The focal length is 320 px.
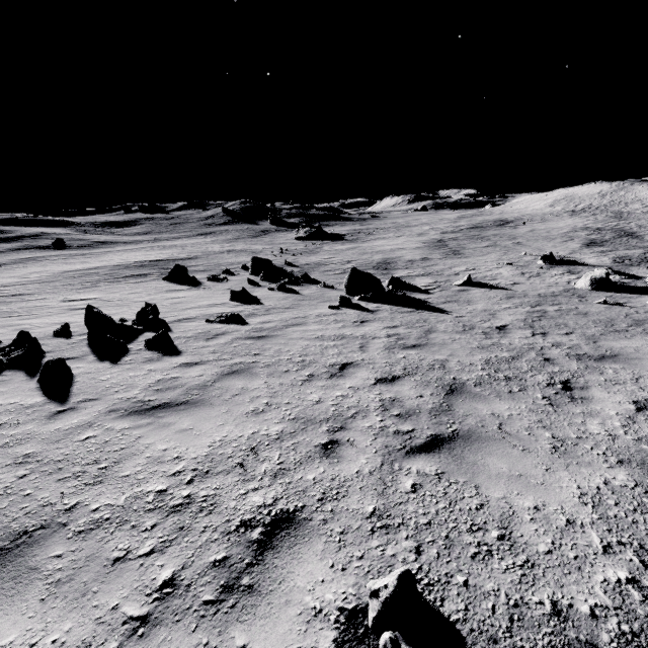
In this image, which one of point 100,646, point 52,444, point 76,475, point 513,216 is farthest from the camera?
point 513,216

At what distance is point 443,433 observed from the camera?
4.43 m

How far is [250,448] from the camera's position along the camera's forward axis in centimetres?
403

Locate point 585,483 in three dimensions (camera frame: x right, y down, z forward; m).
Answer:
(2.86, 1.74, 3.54)

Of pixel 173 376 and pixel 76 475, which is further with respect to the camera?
pixel 173 376

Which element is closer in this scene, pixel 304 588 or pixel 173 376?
pixel 304 588

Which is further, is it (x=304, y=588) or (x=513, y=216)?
(x=513, y=216)

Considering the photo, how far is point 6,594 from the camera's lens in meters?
2.30

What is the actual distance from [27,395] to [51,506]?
3.41m

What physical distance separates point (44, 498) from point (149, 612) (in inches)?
74.0

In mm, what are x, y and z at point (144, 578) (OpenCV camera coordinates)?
(-1343, 1903, 2422)

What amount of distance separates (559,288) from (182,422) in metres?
17.1

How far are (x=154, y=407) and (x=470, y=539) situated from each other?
14.9ft

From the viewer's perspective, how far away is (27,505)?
10.2 feet

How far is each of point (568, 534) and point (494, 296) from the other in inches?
510

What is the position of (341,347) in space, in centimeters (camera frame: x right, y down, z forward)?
(44, 59, 801)

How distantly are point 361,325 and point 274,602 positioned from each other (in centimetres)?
834

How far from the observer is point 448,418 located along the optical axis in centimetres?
480

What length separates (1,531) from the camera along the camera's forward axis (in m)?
2.83

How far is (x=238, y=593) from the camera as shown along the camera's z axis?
7.61 ft

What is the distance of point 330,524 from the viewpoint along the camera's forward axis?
2.92 m

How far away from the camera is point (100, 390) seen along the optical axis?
18.6ft

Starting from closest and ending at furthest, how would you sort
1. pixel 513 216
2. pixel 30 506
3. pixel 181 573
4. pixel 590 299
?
pixel 181 573, pixel 30 506, pixel 590 299, pixel 513 216
